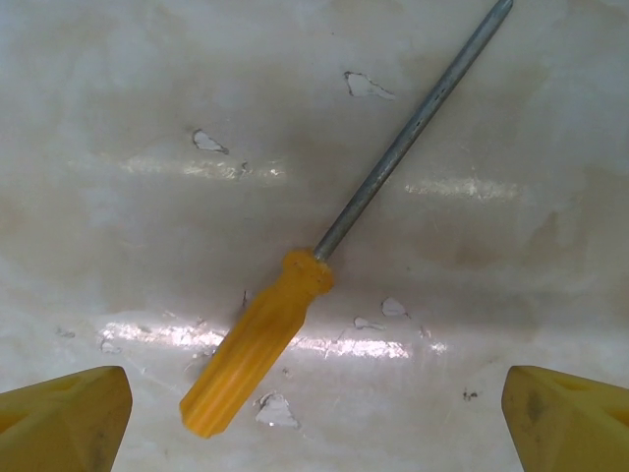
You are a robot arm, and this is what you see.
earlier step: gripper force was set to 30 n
Give the depth of the screwdriver at (263, 334) relative to the camera.

~12.3 centimetres

How far is the spot at (400, 421) to the screwdriver at (263, 334)?

~6.2 centimetres

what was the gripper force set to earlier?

it was 30 n

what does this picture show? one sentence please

a screwdriver with a yellow-orange handle lies on a shiny, chipped, marbled surface, with two yellow gripper fingers at the lower corners.

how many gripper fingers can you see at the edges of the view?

there are two gripper fingers in view.

Work out how far the spot at (417, 66) is from the camera's viewpoint.

~11.8 centimetres

How far is the spot at (196, 354) from where the picture was taken?

~13.8 centimetres

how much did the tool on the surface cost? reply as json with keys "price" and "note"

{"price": null, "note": "can't tell the price from the photo"}

